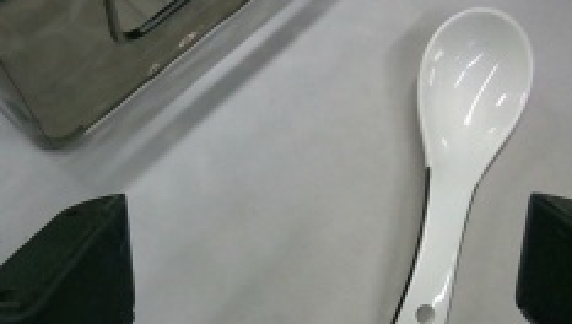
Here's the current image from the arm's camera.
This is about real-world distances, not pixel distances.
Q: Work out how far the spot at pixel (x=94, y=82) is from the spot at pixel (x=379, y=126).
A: Straight line: 102 millimetres.
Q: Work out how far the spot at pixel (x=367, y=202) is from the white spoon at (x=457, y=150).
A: Straight line: 41 millimetres.
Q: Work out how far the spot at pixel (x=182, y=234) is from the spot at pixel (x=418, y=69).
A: Straight line: 113 millimetres.
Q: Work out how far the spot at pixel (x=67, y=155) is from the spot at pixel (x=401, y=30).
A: Straight line: 138 millimetres.
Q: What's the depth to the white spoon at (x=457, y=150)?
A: 199 millimetres.
